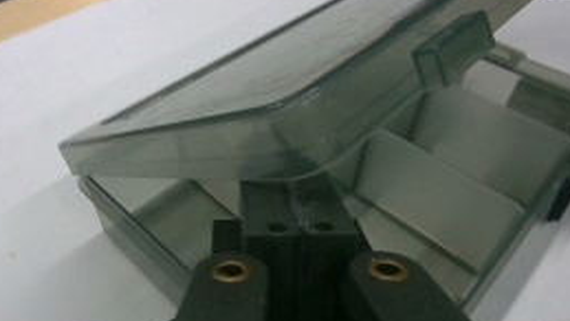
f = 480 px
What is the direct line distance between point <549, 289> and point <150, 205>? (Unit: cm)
I'd say 16.8 centimeters.
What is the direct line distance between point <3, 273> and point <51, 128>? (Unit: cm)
I'd say 8.9 centimeters.
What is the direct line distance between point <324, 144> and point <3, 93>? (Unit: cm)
I'd say 25.0 centimeters.
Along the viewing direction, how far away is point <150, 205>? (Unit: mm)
Point <150, 205> sits about 210 millimeters away.
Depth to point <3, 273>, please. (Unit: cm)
18.2 centimeters, roughly.
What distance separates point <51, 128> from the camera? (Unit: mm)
It's 244 millimeters away.
